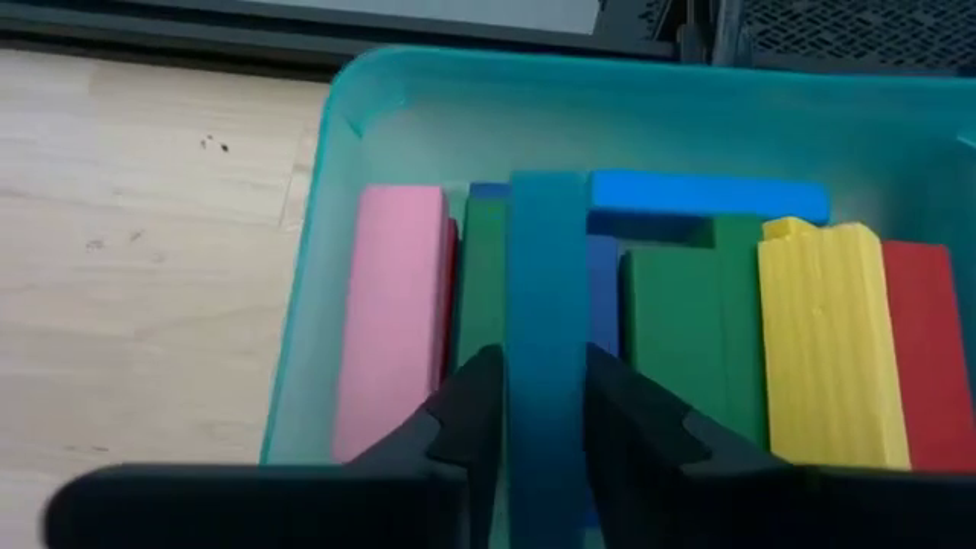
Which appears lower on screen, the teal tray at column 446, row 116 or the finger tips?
the finger tips
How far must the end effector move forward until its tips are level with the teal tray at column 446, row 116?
5.5 centimeters
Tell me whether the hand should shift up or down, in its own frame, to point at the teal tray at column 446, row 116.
up
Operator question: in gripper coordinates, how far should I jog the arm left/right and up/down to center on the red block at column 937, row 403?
right by 10.9 centimeters; down by 2.2 centimeters
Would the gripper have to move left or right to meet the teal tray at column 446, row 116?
left
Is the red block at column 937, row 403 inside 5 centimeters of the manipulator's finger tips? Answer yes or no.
no
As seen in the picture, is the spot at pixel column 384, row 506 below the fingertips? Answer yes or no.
yes
